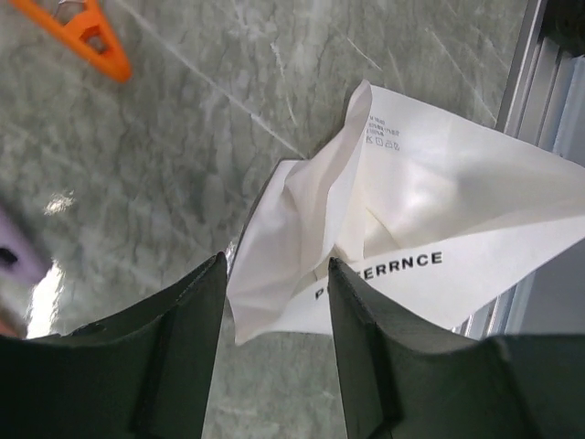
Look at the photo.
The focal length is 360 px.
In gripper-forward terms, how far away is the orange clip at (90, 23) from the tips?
About 7.6 centimetres, forward only.
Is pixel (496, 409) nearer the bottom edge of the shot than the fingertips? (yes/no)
Yes.
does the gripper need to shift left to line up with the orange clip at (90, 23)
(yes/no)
yes
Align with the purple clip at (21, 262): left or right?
Looks like left.
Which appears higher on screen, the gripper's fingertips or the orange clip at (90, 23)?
In the photo, the orange clip at (90, 23) appears higher than the gripper's fingertips.
